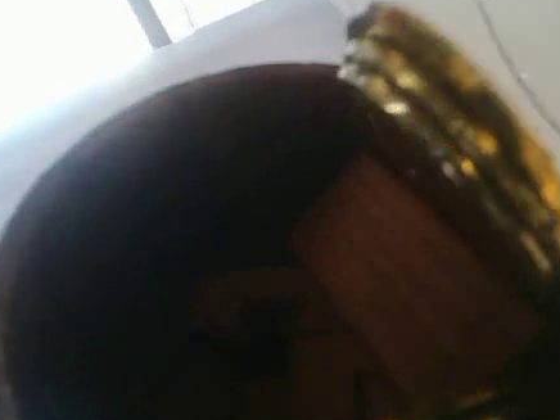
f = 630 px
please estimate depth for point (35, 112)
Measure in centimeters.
about 65.7 cm
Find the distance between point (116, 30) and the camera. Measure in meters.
about 1.404 m
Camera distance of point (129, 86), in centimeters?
about 64.4 cm
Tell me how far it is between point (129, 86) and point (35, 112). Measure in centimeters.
about 10.3 cm
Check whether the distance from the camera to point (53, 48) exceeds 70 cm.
yes
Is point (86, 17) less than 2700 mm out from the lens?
yes
